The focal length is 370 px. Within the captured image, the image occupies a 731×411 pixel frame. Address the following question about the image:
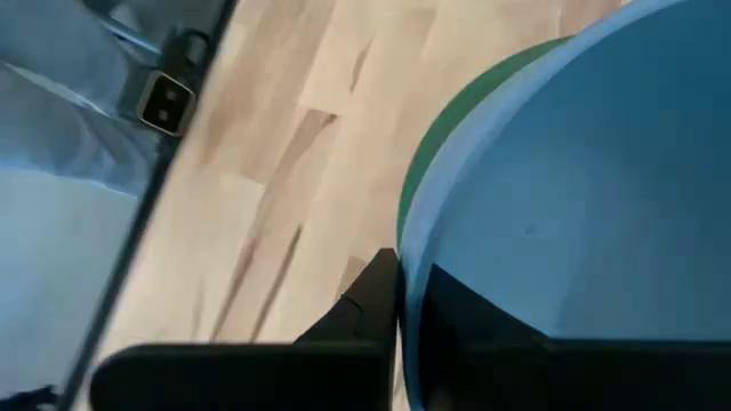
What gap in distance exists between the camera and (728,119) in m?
0.110

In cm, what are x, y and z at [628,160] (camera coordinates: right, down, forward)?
(8.5, -1.5, 11.8)

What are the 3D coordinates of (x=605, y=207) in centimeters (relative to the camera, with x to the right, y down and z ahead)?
(8.1, 0.0, 12.3)

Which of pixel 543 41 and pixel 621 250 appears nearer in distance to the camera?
pixel 621 250

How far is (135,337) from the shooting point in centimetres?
29.9

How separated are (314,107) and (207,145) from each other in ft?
0.328

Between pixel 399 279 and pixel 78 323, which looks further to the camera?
pixel 78 323

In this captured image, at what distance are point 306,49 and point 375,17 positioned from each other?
0.212 ft

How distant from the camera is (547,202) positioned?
0.394 feet

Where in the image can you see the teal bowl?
(440,137)

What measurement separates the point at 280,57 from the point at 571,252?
28.5 centimetres

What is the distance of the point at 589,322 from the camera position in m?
0.129

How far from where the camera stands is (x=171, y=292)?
11.84 inches

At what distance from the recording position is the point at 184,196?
31.5 cm

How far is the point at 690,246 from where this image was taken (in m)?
0.123

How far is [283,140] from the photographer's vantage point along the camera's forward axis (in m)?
0.308

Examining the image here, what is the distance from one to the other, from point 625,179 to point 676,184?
17mm

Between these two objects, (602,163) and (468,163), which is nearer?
(468,163)
